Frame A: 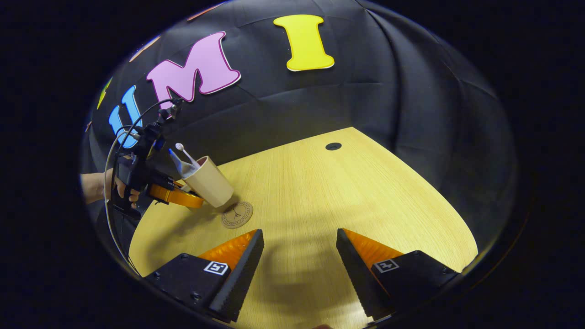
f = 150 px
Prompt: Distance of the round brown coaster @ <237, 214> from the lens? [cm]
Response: 30.7 cm, roughly.

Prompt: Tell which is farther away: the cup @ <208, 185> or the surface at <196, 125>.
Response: The surface at <196, 125> lies farther out.

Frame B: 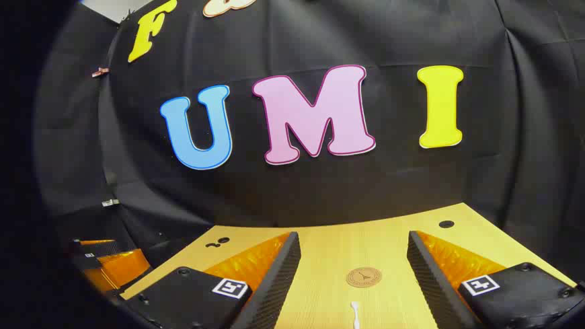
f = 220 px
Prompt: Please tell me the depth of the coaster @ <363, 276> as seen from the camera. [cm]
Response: The coaster @ <363, 276> sits about 46.2 cm away.

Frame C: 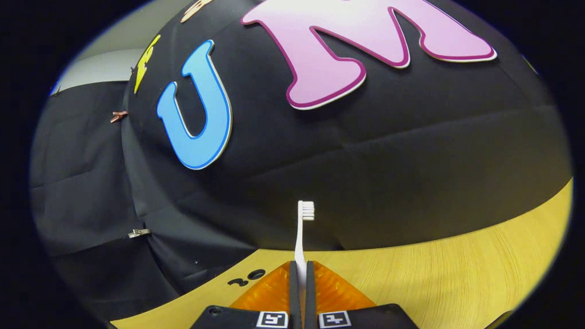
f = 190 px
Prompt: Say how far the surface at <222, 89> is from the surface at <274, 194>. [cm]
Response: approx 24.8 cm

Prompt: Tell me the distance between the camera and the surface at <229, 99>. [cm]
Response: Maybe 30.4 cm.

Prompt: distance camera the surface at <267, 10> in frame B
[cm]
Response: 54.8 cm or so.

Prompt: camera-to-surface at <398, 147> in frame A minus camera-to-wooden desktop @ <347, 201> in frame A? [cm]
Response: 22.7 cm.

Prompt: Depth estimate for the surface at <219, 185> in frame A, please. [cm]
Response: It's 26.5 cm away.

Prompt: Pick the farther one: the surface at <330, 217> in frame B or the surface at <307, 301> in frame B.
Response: The surface at <330, 217> in frame B, by depth.

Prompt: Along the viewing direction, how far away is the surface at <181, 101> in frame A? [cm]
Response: It's about 35.1 cm away.

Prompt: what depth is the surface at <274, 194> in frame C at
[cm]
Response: Approximately 34.5 cm.

